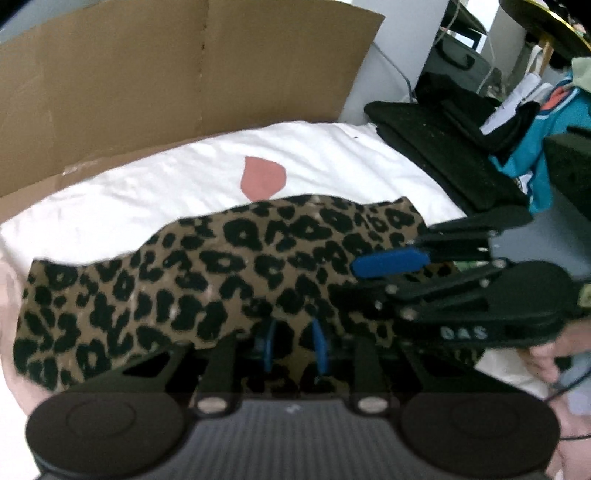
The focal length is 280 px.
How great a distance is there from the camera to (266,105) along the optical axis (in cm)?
33.2

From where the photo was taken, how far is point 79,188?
0.729ft

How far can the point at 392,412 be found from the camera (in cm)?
5.3

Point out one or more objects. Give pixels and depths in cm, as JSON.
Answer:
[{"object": "leopard cloth", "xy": [222, 273], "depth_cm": 16.4}]

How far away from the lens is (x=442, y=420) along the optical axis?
47 millimetres

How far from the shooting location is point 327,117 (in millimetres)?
408

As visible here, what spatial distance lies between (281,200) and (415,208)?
0.507ft

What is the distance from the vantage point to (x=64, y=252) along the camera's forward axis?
0.176m

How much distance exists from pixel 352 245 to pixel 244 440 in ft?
0.576

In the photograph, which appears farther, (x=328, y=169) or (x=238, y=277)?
(x=328, y=169)

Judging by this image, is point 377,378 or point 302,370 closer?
point 377,378

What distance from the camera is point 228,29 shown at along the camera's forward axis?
0.226 metres

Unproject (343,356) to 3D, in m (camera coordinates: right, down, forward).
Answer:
(0.017, 0.036, 0.090)

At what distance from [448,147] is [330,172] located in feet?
0.860

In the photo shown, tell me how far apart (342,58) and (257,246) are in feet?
1.077

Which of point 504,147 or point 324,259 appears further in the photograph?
point 504,147

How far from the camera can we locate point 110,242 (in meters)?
0.193

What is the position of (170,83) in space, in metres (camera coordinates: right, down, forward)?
(-0.140, -0.191, 0.240)
